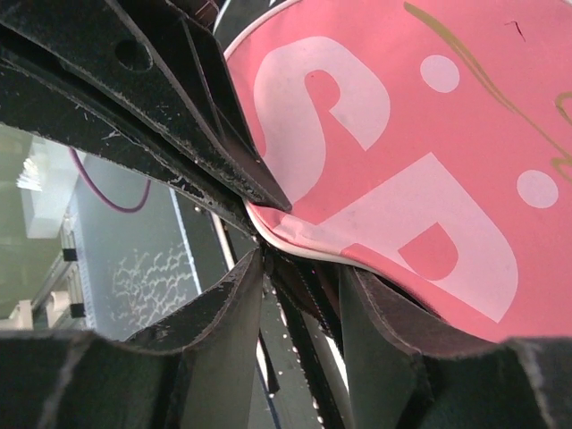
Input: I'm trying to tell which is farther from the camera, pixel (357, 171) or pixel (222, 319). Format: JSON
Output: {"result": "pixel (357, 171)"}
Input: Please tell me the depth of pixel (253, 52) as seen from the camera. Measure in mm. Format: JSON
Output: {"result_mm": 184}
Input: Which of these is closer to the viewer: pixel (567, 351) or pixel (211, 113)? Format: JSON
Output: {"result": "pixel (567, 351)"}
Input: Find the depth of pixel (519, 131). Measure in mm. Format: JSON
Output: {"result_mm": 181}
